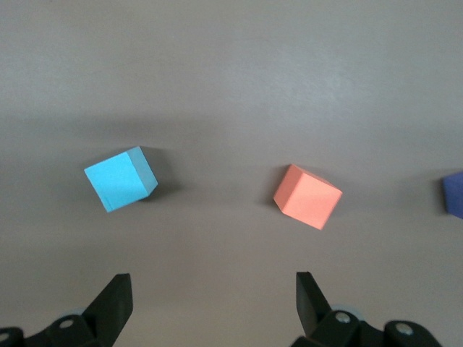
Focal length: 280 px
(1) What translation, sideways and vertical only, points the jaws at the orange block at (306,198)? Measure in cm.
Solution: right: 10.6 cm, up: 0.6 cm
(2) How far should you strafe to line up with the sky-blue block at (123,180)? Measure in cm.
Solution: left: 12.1 cm
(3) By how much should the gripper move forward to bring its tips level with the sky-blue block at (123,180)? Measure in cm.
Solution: roughly 18.1 cm
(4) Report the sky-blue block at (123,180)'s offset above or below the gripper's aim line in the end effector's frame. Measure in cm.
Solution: up: 3.2 cm
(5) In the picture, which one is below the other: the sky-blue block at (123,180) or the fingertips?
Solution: the fingertips
